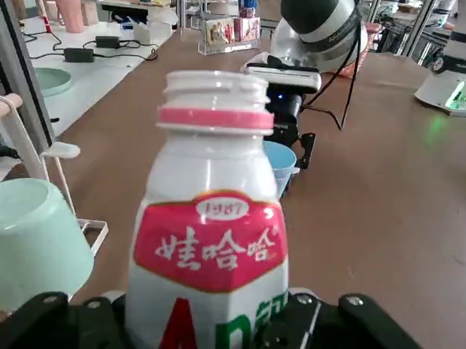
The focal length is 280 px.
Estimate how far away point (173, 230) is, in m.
0.076
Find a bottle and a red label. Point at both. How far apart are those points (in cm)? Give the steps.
Bottle: at (209, 258), depth ~ 7.5 cm
Red label: at (212, 243), depth ~ 7.5 cm
Offset in the image plane ~ 0.4 cm
Depth offset = 7.5 - 7.5 = 0.0 cm
Distance = sqrt(offset in the image plane**2 + depth offset**2) = sqrt(0.4**2 + 0.0**2) = 0.4 cm
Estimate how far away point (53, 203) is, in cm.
19.5
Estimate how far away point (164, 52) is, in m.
1.084
